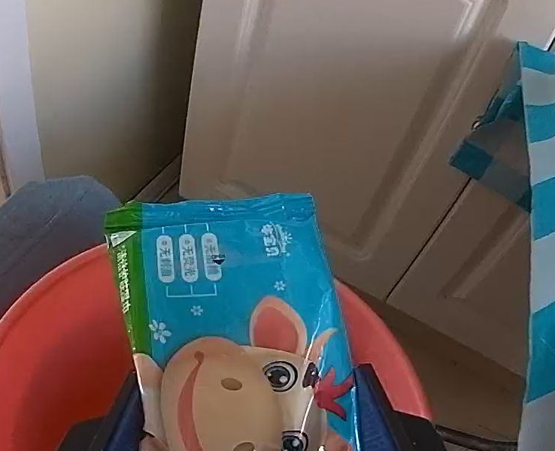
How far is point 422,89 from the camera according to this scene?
0.502 metres

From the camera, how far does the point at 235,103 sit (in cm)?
62.9

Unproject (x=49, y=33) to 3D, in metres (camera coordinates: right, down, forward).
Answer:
(-0.253, -0.223, 0.444)

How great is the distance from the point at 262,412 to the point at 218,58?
0.559 metres

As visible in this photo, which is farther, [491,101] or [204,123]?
[204,123]

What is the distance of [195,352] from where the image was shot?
11.9 centimetres

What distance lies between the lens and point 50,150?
0.556m

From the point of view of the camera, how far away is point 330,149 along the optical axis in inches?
24.09

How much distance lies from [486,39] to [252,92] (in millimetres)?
311

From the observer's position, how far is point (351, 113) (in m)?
0.563

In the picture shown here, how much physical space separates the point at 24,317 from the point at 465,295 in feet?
2.071

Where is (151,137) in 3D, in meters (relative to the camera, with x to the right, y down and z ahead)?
(-0.222, -0.159, 0.789)

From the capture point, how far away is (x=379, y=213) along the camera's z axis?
643mm

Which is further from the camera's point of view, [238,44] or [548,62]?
[238,44]

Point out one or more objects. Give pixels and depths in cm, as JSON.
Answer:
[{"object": "cartoon cow", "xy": [235, 363], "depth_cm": 11.8}, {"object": "red plastic basin", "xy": [16, 371], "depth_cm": 18.5}]

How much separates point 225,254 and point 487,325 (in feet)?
2.175

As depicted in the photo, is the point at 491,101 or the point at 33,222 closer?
the point at 33,222

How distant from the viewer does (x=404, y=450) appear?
0.079 metres
